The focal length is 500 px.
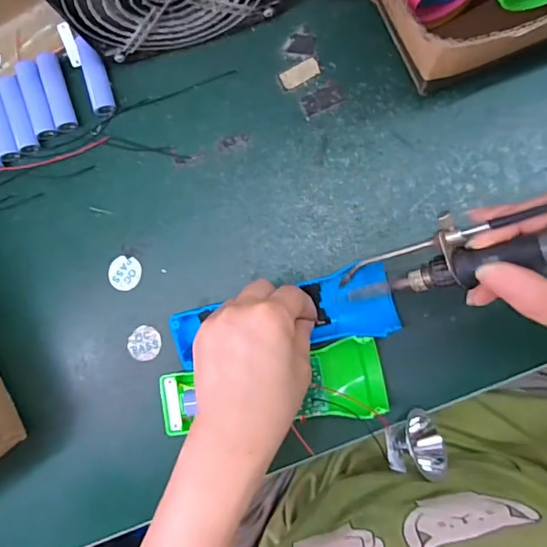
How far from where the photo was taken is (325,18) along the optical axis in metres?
0.376

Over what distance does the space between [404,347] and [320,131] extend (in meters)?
0.170

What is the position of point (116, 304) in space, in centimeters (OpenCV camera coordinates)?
(-12.5, 2.3, 39.2)

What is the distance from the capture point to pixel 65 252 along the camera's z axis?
1.307ft

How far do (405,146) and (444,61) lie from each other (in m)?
0.072

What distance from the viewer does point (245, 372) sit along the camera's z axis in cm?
27.7

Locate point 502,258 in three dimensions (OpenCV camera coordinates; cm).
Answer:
(10.9, -0.8, 24.8)

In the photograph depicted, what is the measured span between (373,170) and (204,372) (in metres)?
0.190

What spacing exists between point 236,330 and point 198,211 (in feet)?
0.440

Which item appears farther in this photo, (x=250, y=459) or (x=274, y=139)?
(x=274, y=139)

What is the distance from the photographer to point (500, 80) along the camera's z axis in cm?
36.0

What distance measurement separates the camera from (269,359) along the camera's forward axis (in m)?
0.277

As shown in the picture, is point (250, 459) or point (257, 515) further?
point (257, 515)

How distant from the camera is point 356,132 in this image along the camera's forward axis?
0.371m

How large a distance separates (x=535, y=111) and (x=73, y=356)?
391 millimetres

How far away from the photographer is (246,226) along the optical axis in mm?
379

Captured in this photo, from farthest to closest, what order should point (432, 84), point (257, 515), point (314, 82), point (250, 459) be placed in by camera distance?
point (257, 515) → point (314, 82) → point (432, 84) → point (250, 459)

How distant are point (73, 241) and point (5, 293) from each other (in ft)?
0.253

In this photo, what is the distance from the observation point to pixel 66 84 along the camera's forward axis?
1.292 ft

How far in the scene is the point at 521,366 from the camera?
0.353 meters

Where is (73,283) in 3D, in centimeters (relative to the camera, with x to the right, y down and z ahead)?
(-16.3, 0.8, 39.9)

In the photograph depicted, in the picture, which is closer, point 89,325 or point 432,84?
point 432,84

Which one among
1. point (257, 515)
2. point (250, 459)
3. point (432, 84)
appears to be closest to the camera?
point (250, 459)
